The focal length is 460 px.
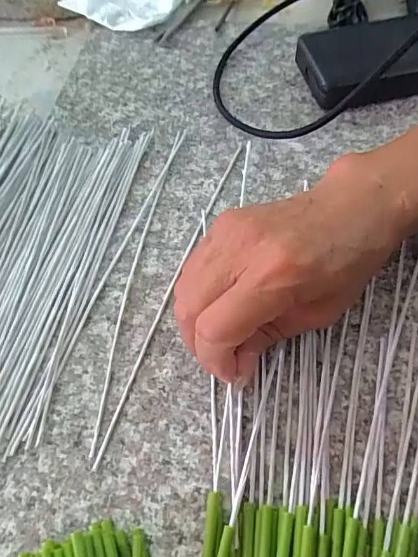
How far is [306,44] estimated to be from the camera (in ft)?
1.25

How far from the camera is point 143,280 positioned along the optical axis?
0.30m

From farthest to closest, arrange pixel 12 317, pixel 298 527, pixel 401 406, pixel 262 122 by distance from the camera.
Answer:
pixel 262 122, pixel 12 317, pixel 401 406, pixel 298 527

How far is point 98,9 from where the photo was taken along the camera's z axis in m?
0.46

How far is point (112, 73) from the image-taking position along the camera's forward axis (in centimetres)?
41.7

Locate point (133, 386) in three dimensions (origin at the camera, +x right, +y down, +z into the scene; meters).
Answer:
(-0.044, 0.062, 0.265)

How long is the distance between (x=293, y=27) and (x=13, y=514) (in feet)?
1.48

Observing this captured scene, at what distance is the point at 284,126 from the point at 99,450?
27.7 cm

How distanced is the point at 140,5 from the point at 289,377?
0.40m

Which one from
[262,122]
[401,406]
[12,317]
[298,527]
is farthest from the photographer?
[262,122]

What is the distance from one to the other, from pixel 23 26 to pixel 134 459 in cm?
46.7

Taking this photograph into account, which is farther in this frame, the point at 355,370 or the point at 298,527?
the point at 355,370

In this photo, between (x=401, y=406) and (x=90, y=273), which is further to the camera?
(x=90, y=273)

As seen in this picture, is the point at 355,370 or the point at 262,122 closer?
the point at 355,370

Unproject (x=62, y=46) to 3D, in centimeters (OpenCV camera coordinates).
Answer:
(-15.1, -23.9, 47.8)

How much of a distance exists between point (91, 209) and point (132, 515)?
201mm

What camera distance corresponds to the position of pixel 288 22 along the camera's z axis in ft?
1.43

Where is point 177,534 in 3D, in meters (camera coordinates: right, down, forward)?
(-0.016, 0.127, 0.225)

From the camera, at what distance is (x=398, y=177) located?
0.25 metres

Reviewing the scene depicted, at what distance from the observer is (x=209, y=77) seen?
408 mm

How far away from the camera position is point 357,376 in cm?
26.2

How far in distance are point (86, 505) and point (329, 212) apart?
0.19 metres

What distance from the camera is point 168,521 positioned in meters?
0.23
